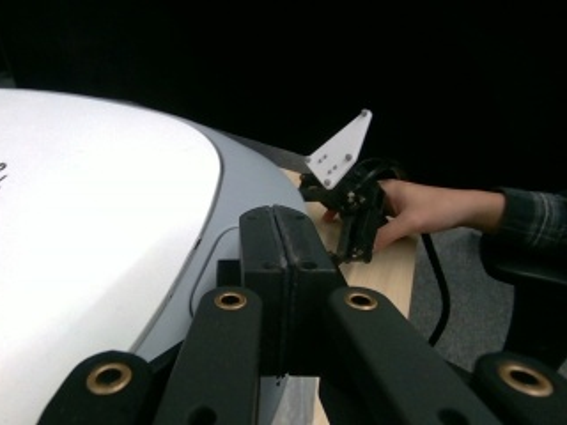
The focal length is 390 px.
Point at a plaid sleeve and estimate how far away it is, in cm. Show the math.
Location: (553, 224)
Edge pixels: (554, 256), (559, 193)
Span in the image = √((559 - 554)² + (256 - 193)²) = 63 px
True span ≈ 7.2 cm
Distance = focal length · true span / span in the image = 390 · 7.2 / 63 = 44.6 cm
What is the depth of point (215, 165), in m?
0.15
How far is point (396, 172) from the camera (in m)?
0.44
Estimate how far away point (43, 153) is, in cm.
14.8
